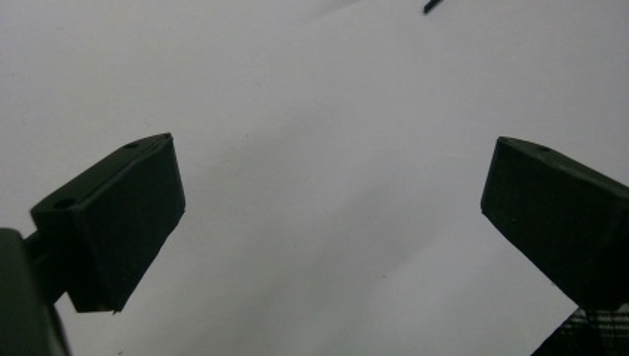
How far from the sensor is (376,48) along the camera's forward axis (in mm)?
242

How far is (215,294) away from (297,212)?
2.23 inches

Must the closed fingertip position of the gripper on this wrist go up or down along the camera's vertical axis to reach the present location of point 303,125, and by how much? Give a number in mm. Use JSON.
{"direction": "up", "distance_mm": 29}

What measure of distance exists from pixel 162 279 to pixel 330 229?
3.36 inches

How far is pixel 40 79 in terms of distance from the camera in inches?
8.50

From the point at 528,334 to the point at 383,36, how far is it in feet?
0.701

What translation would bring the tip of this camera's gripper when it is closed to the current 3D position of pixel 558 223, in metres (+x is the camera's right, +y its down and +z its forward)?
(0.049, 0.015, -0.038)

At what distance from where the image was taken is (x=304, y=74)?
226 millimetres

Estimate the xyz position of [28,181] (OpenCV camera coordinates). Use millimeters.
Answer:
(-159, 2, 177)

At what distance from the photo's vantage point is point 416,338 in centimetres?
14.5

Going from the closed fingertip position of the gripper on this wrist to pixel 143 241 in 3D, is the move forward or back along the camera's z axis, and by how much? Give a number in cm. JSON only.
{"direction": "back", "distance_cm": 3.4}

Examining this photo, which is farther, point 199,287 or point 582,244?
point 199,287

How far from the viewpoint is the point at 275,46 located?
23.9 cm

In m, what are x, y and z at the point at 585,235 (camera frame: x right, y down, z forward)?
(0.054, 0.011, 0.064)

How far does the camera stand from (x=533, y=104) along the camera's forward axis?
0.218 metres

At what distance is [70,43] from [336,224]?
0.236 m

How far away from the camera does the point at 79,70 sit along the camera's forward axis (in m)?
0.222

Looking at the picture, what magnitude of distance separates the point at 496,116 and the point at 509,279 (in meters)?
0.108

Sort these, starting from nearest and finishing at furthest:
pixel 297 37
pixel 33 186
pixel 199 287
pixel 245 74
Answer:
pixel 199 287 → pixel 33 186 → pixel 245 74 → pixel 297 37

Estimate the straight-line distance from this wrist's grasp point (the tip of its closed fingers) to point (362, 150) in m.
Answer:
0.092

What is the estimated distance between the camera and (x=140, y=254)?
72 millimetres

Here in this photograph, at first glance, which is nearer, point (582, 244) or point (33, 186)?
point (582, 244)

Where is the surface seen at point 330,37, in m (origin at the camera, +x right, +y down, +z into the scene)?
(0.012, -0.108, 0.246)

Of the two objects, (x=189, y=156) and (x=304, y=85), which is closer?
(x=189, y=156)

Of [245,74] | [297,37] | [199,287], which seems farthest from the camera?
[297,37]

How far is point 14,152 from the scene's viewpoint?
0.187 m

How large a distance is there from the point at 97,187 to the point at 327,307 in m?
0.116
